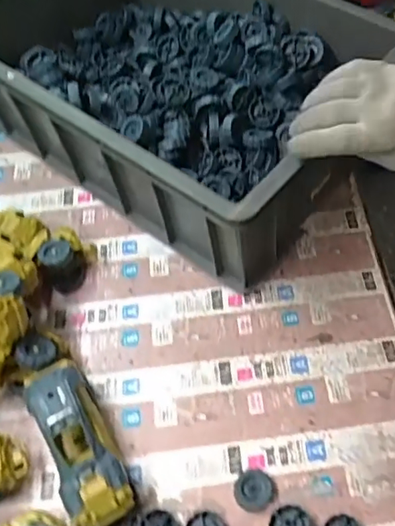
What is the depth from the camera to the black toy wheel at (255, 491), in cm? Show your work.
Opposite edges: (255, 469), (255, 513)
Physical size parallel to the image plane ≈ 4.3 cm
Apparent size = 513 − 469 = 44 px
Focal length ≈ 540 px
Depth = focal length × physical size ÷ apparent size = 540 × 4.3 ÷ 44 = 52.8 cm
